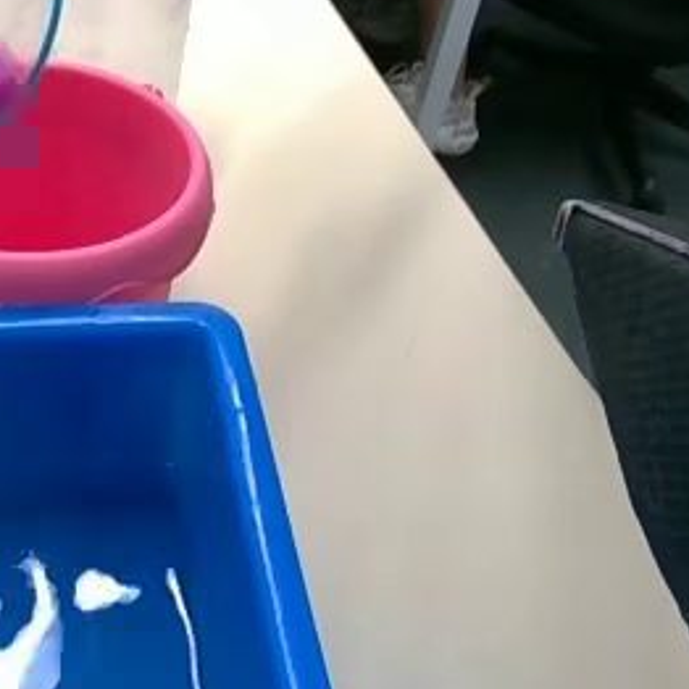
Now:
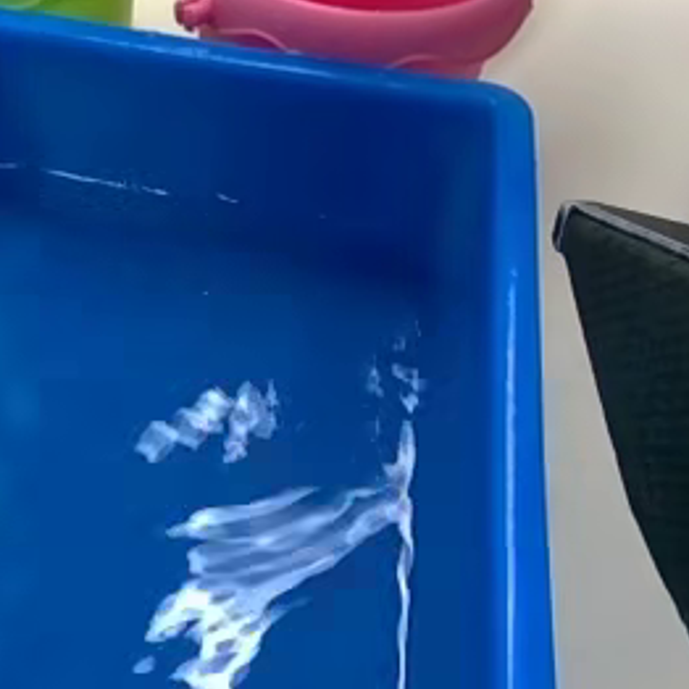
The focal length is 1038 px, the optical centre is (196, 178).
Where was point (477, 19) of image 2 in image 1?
[169, 236]
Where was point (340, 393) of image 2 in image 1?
[105, 658]
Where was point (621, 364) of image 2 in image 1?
on the gripper
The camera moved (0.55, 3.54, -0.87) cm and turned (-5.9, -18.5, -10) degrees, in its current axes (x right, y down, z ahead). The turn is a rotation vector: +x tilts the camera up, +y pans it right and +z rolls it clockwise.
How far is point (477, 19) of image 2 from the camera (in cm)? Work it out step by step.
Match in image 1: (169, 236)
Lens distortion: small
Corrected for the turn = (169, 236) rotated by (5.9, 18.5, 10) degrees = (511, 153)
Shift in y = 153 - 19 = 134 px
Pixels from centre = 153 - 178 = -25 px
Depth = (focal length · move down - pixels from centre · move ahead) / shift = (1038 · 3.54 - (-25) · (-0.87)) / 134 = (3674.52 - 21.75) / 134 = 3652.77 / 134 = 27.3 cm
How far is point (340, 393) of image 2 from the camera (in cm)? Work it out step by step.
Match in image 1: (105, 658)
Lens distortion: small
Corrected for the turn = (105, 658) rotated by (5.9, 18.5, 10) degrees = (368, 545)
Shift in y = 545 - 393 = 152 px
Pixels from centre = 545 - 178 = 367 px
Depth = (focal length · move down - pixels from centre · move ahead) / shift = (1038 · 3.54 - 367 · (-0.87)) / 152 = (3674.52 - (-319.29)) / 152 = 3993.81 / 152 = 26.3 cm
